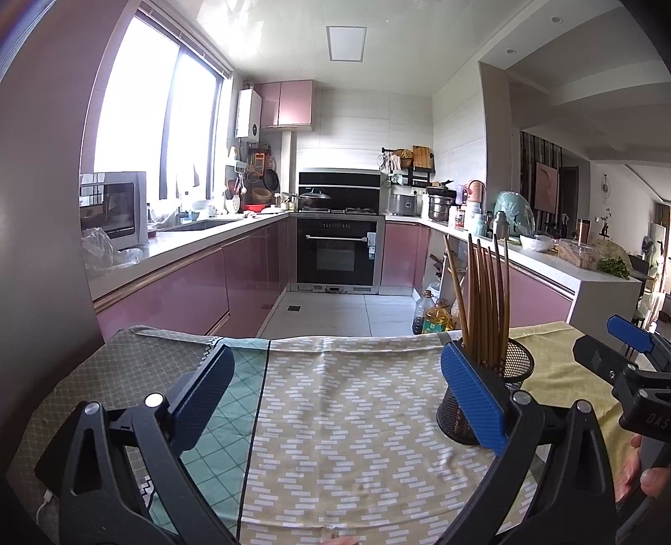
Give me the depth of the holder at <518, 369>. Answer in meters.
0.207
Does the gap between the lens and the spot at pixel <526, 256> exceed 0.56m? Write 1 for yes and 0 for no.
1
Is the patterned cloth at <348, 419> nearer to the camera than the oven at <340, 252>, or the other way round?
patterned cloth
closer one? the spot at pixel <388, 403> / the spot at pixel <322, 258>
spot at pixel <388, 403>
Between the spot at pixel <245, 307> and the spot at pixel <348, 182>, how much farther out is the latter? Answer in meters.
1.319
Quick one: depth of the spot at pixel <382, 413>? Answer in meters.
0.264
Range to the spot at pixel <333, 155>? Answer in meters.
2.728
How far is the oven at <340, 252> to the holder at <518, 369>? Answer in meters.
2.304
